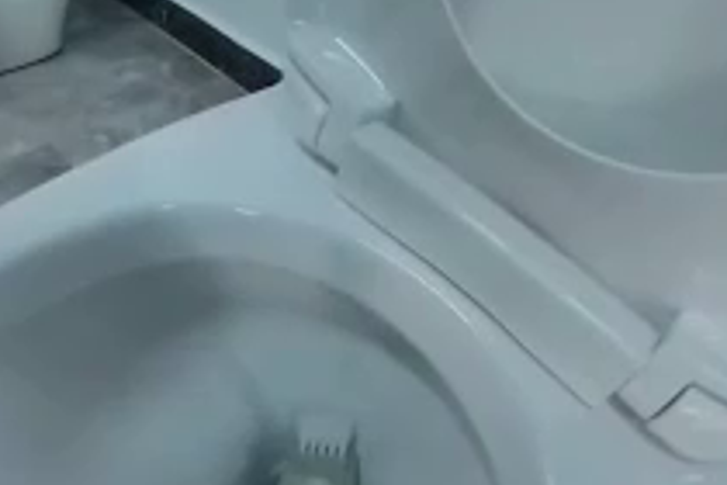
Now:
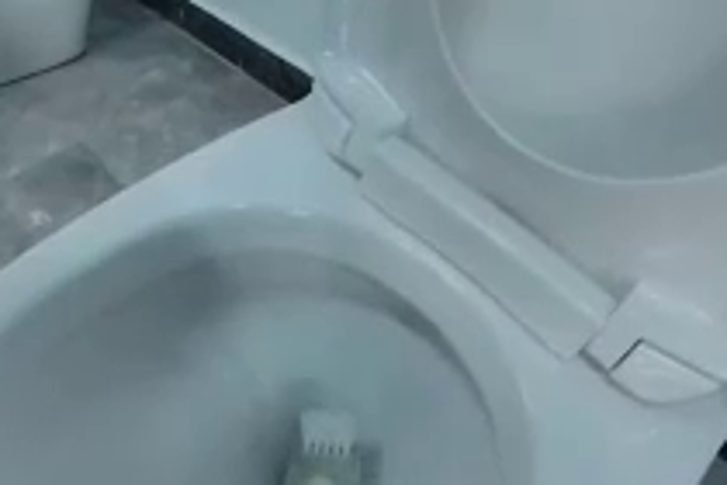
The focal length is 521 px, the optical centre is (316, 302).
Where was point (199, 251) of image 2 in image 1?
[153, 250]
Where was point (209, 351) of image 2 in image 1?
[155, 377]
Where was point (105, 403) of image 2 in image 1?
[24, 438]
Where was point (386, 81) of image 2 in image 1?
[369, 55]
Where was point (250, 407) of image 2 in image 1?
[213, 427]
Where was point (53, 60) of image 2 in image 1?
[27, 58]
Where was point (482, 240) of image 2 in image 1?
[488, 251]
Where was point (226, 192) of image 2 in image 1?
[174, 186]
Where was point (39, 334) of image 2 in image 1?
out of view
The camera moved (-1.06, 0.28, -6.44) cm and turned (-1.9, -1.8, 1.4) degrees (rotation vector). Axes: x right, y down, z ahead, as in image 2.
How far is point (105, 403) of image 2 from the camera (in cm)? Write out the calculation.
Match in image 1: (24, 438)
Lens distortion: too large to triangulate
Depth ≈ 34.5 cm
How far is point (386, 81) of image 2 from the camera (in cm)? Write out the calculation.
Match in image 1: (369, 55)
Lens distortion: too large to triangulate
Depth ≈ 32.1 cm
